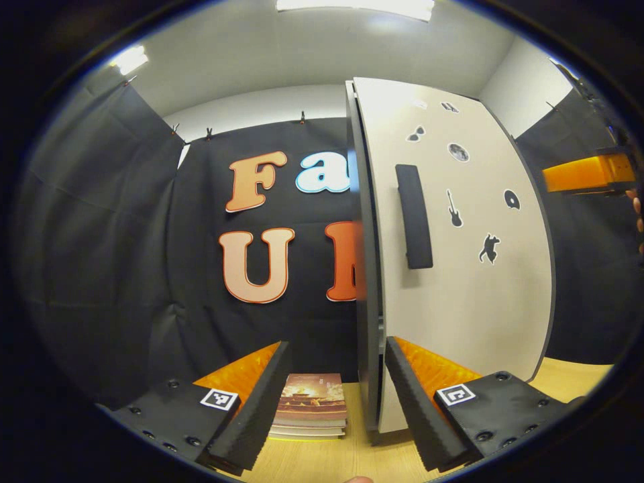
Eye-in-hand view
how far the surface at (x=477, y=104) from the white cabinet door located at (x=476, y=296)
(Unit: m)
Answer:
They're about 0.525 m apart.
What is the direct line distance between the surface at (x=372, y=170) and the surface at (x=263, y=256) in m?
Answer:
Just about 0.546 m.
how far between the surface at (x=349, y=356) and the surface at (x=319, y=303)
(Unit: m)
Answer:
~0.236 m
Depth to the white cabinet door located at (x=476, y=296), please. (Unit: m)
Answer:
It's about 0.241 m away.
Which is nearer to the camera, would you say: the surface at (x=398, y=113) or the surface at (x=263, y=256)?
Answer:
The surface at (x=398, y=113) is closer to the camera.
Which of the surface at (x=349, y=356) and the surface at (x=477, y=104) is the camera farther from?
Answer:
The surface at (x=349, y=356), I'd say.
Please report the distance between the lens and the surface at (x=372, y=170). (Unit: m)
Answer:
0.299 m from the camera.
Estimate the camera's range to the surface at (x=439, y=177). (Unit: m)
Answer:
It's roughly 0.286 m from the lens.
